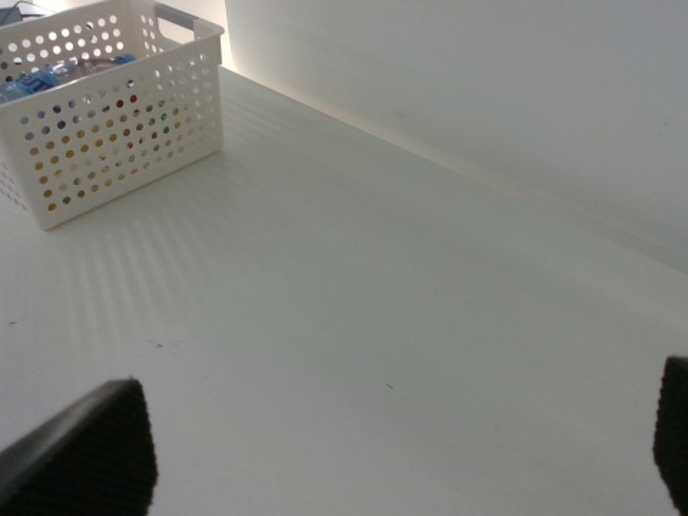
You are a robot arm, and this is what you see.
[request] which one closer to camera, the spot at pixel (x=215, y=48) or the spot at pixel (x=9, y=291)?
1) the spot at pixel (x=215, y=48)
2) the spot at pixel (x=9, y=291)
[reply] 2)
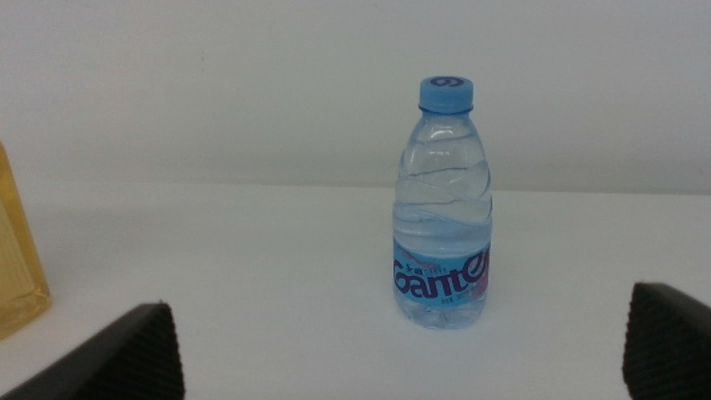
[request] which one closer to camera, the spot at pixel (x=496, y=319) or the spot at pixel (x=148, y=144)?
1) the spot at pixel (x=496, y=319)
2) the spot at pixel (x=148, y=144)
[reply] 1)
